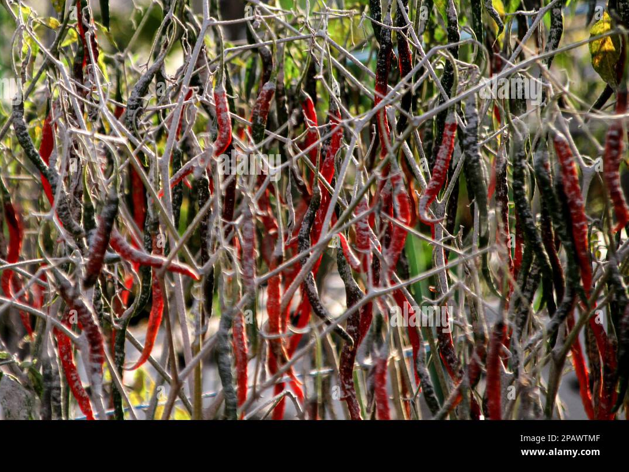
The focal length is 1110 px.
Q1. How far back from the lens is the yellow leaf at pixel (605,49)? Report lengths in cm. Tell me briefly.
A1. The yellow leaf at pixel (605,49) sits about 68.7 centimetres away.

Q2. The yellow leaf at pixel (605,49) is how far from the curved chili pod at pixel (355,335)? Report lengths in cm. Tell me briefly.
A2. 23.7 centimetres or so.

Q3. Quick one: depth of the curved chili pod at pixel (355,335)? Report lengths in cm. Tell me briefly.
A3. About 71.2 centimetres from the camera.

